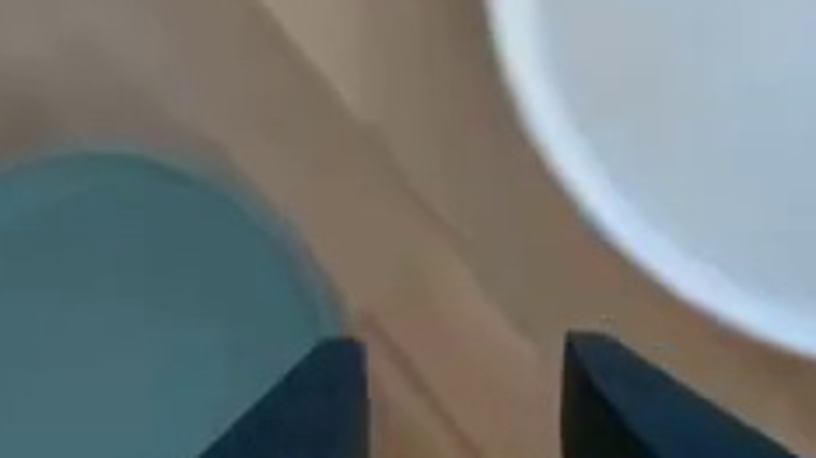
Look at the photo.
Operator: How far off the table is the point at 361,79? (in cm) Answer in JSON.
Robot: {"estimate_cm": 0.0}
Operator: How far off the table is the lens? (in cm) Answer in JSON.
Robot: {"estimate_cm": 26.1}
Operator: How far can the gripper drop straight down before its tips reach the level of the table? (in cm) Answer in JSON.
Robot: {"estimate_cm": 15.0}
